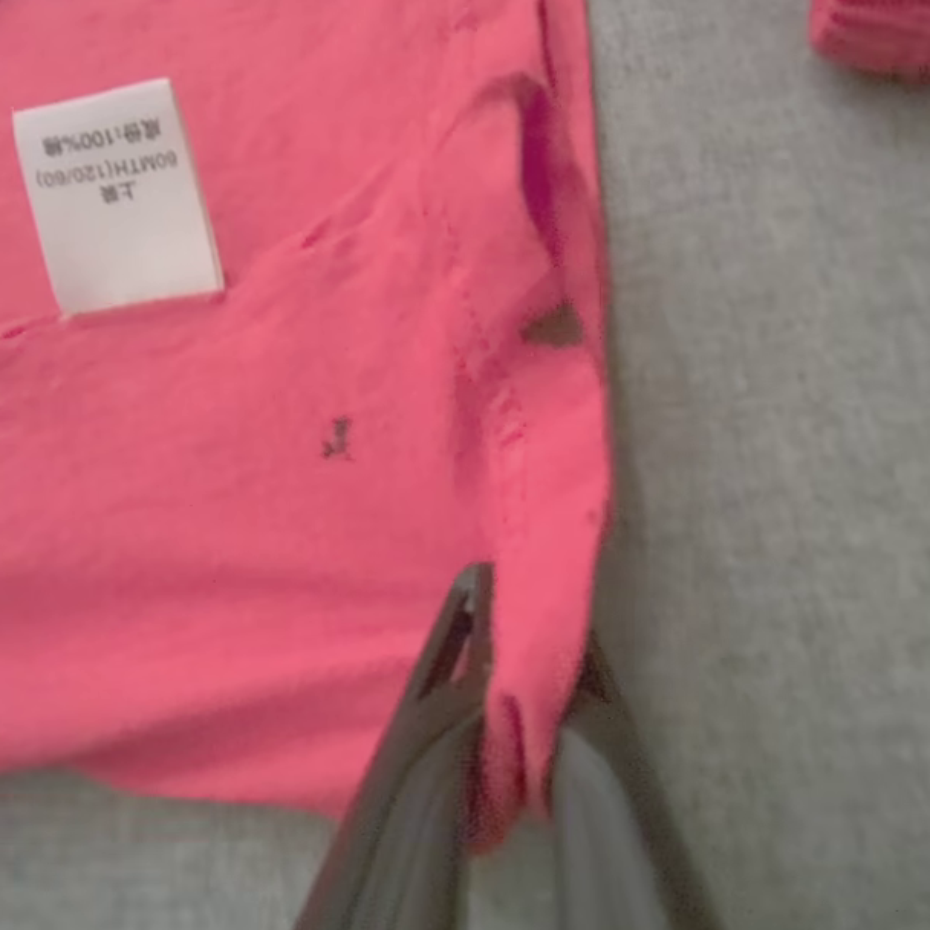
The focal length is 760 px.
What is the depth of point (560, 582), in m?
0.09
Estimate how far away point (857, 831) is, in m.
0.09
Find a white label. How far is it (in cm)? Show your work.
Position in the image: (106, 152)
Edges: (36, 220), (195, 182)
Size in pixels = √((195 − 36)² + (220 − 182)²) = 163 px
Real size ≈ 2.6 cm
Distance from the camera = focal length × real size / size in pixels = 760 × 2.6 / 163 = 12.1 cm
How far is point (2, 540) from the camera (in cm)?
11.6
